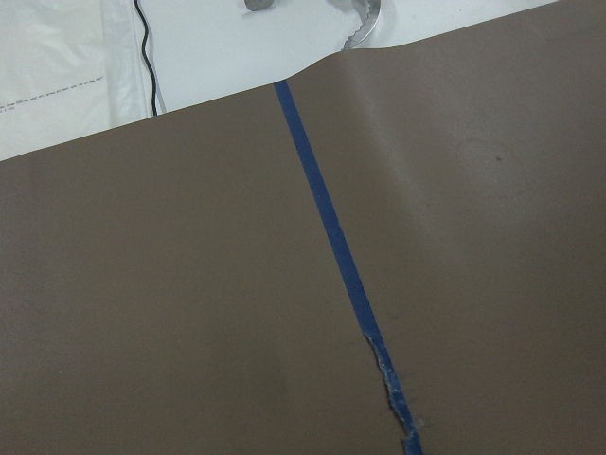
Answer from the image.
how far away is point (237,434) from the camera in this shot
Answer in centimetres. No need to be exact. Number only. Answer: 24
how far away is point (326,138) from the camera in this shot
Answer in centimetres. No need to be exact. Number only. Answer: 32
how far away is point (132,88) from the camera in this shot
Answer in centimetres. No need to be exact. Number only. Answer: 48
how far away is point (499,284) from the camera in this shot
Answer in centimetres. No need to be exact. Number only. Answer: 26
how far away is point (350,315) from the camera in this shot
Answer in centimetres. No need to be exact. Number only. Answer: 26
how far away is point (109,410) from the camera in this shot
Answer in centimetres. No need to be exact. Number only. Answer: 26
